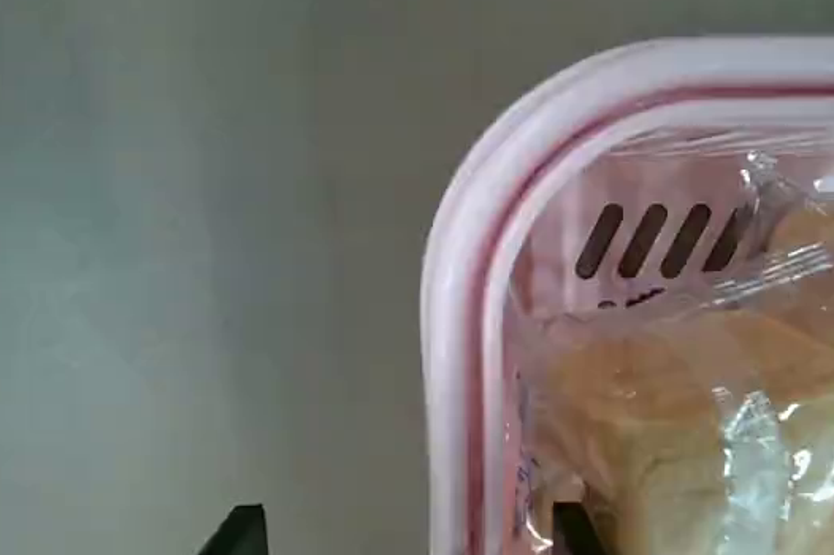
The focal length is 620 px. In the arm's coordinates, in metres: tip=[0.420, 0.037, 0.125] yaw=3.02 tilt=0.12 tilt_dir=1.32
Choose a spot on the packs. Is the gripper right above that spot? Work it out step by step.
Packs: pixel (700, 400)
Spot straight below the gripper: (433, 368)
Gap right in the image: about 0.067 m
Gap up in the image: about 0.035 m, after correcting for the viewing angle (in raw pixels, the point is below the landing spot)
Image right, in the arm's axes = (cos(yaw), sin(yaw)) = (cos(3.02), sin(3.02)) = (-0.993, 0.121)
Image up, in the arm's axes = (-sin(yaw), cos(yaw)) = (-0.121, -0.993)
Move = gap right * image right + gap up * image up = 0.067 * (-0.993, 0.121) + 0.035 * (-0.121, -0.993) = (-0.071, -0.027) m
Target = tip + move = (0.420, 0.037) + (-0.071, -0.027) = (0.349, 0.010) m
Length of the move = sqrt((-0.071)^2 + (-0.027)^2) = 0.076 m
Lined up (within 0.02 m)? 0.076 >= 0.02, so no
